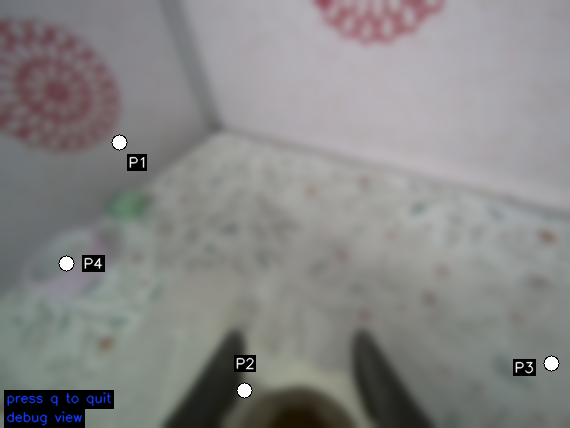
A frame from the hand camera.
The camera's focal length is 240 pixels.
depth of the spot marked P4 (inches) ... 13.4
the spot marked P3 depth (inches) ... 8.1
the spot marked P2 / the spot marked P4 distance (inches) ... 14.9
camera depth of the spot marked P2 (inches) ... 3.4
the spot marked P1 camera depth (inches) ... 18.8
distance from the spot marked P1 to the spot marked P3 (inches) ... 26.5
